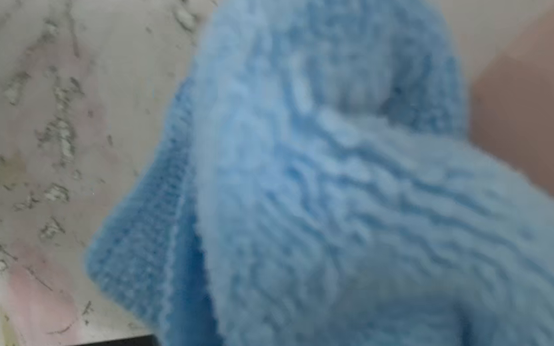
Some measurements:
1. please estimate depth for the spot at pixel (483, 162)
0.060 meters
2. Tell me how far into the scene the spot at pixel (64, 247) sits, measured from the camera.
0.229 meters
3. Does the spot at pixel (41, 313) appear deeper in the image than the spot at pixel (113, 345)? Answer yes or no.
Yes
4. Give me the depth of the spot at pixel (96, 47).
0.191 meters
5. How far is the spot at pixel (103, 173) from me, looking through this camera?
0.204 meters
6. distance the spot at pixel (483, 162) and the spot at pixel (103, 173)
0.174 meters
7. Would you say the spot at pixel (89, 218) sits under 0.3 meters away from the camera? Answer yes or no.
Yes
